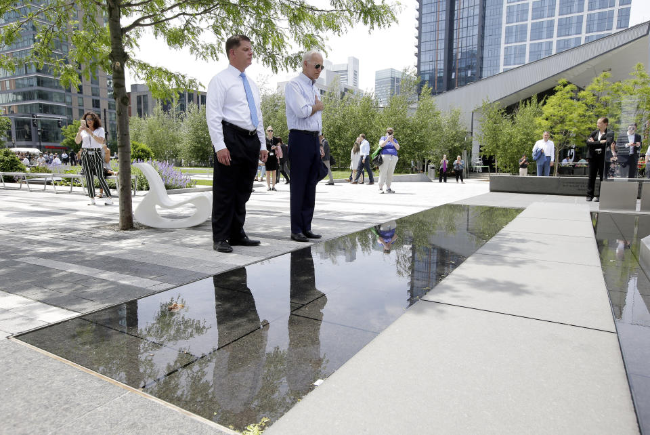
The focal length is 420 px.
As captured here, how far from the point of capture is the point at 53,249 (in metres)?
4.71

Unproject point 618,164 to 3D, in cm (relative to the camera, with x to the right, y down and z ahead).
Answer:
(660, -119, 942)

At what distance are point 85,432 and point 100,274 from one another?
8.08 feet

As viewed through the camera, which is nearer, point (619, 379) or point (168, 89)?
point (619, 379)

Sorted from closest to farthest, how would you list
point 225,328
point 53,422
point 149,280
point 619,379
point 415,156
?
point 53,422 < point 619,379 < point 225,328 < point 149,280 < point 415,156

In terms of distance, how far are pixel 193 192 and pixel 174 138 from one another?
149 ft

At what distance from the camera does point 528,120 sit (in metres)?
32.6

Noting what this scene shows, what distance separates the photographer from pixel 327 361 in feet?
7.03

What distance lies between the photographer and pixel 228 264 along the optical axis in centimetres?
414

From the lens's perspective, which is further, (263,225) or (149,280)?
(263,225)

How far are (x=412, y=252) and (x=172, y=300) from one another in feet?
8.61

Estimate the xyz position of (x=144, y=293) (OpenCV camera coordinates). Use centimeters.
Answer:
(-139, 58, 322)

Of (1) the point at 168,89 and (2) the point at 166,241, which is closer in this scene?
(2) the point at 166,241

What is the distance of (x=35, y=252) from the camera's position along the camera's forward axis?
456cm

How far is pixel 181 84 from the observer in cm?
738

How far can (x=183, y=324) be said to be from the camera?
260cm

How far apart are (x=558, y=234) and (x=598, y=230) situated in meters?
1.06

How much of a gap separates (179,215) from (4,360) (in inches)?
227

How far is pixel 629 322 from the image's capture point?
8.67ft

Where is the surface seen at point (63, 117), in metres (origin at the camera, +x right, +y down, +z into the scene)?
(-48.80, -18.62, 78.19)

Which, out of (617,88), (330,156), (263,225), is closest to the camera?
(263,225)

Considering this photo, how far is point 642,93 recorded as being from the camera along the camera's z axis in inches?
371

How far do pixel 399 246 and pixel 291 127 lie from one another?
76.0 inches
